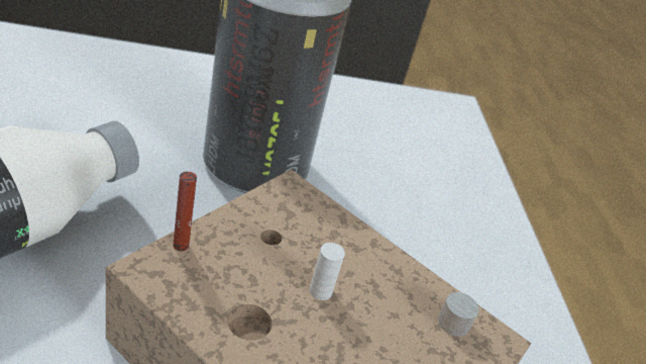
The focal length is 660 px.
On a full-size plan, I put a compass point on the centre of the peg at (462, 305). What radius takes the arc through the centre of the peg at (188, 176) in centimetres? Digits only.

12.0

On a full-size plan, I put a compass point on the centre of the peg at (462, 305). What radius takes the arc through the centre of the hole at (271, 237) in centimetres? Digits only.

8.7

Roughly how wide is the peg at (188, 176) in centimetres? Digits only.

0.7

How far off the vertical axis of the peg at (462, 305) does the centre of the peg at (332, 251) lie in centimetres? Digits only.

5.8

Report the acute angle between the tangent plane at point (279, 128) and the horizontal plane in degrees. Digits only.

90

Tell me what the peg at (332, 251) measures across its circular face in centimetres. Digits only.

1.0

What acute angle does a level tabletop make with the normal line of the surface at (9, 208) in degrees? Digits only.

27

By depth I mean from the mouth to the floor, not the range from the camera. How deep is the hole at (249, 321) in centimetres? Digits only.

0.8

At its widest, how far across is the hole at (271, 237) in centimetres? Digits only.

1.0

